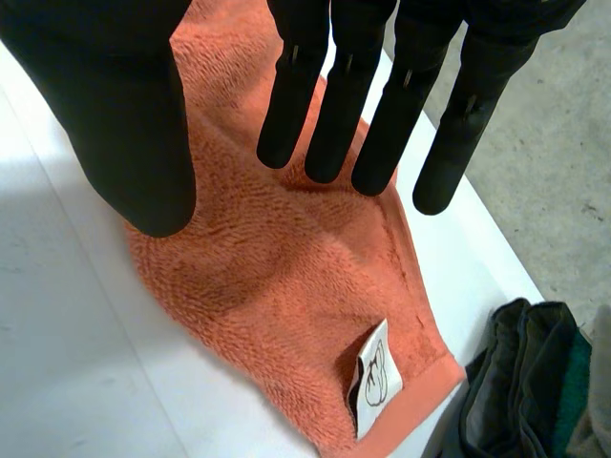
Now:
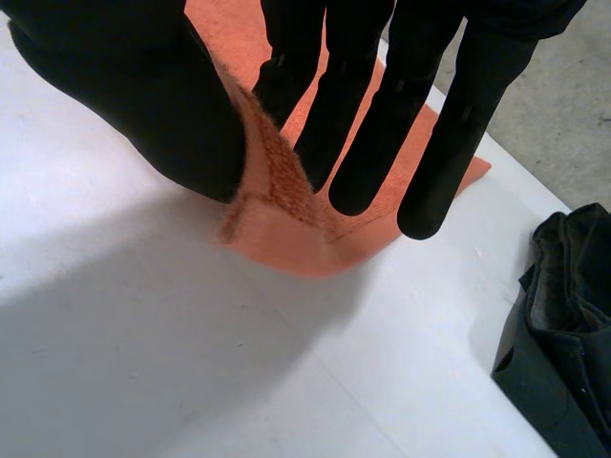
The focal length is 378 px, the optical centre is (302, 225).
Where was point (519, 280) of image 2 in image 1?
[466, 367]
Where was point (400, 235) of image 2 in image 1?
hidden
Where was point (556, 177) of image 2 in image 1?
[529, 251]
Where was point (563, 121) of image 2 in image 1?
[550, 198]
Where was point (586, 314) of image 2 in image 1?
[525, 440]
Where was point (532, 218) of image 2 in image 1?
[496, 292]
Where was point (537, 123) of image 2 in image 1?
[524, 192]
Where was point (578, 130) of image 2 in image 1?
[561, 210]
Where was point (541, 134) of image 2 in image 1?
[526, 204]
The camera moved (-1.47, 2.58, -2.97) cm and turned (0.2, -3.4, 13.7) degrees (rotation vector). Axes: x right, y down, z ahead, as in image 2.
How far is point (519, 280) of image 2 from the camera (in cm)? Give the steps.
Same point in image 1: (466, 367)
Lens distortion: small
With the camera's turn undone = (466, 367) rotated by (-0.2, 3.4, -13.7) degrees = (524, 326)
Shift in y = 326 - 280 = 46 px
Pixels from centre = 326 - 225 = 101 px
Depth = (focal length * move down - pixels from centre * move ahead) / shift = (378 * 2.58 - 101 * (-2.97)) / 46 = (975.24 - (-299.97)) / 46 = 1275.21 / 46 = 27.7 cm
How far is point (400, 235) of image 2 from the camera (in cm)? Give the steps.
Same point in image 1: hidden, so can't triangulate
Estimated depth ~ 23.0 cm
